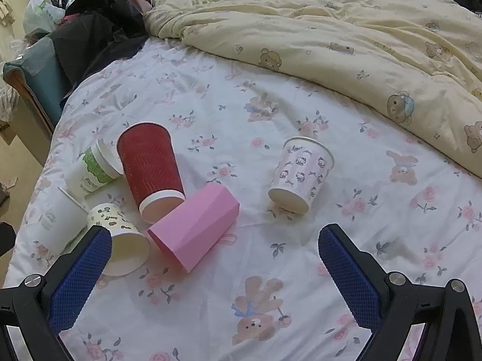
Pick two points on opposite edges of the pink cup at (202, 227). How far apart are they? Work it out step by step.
Physical size ≈ 5.6 cm
Opposite edges: (180, 205), (216, 241)
Size in pixels = √((216 − 180)² + (241 − 205)²) = 51 px
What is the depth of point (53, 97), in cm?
55.6
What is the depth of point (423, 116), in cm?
27.7
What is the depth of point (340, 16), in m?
0.60
